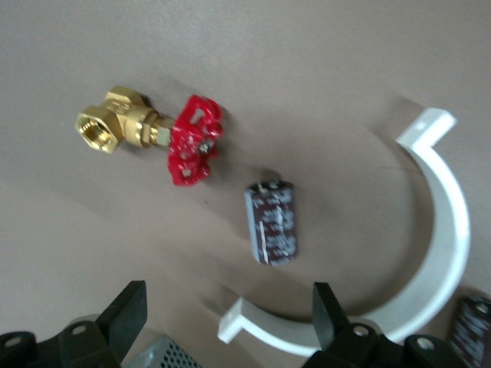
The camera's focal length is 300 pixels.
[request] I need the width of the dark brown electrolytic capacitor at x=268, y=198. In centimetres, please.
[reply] 2.7 cm or so.
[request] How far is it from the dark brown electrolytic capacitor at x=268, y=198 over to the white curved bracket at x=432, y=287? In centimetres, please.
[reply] It's about 12.1 cm.
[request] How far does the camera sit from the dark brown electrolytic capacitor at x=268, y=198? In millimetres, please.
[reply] Depth: 173 mm.
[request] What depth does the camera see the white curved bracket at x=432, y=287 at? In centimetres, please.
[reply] Approximately 18.8 cm.
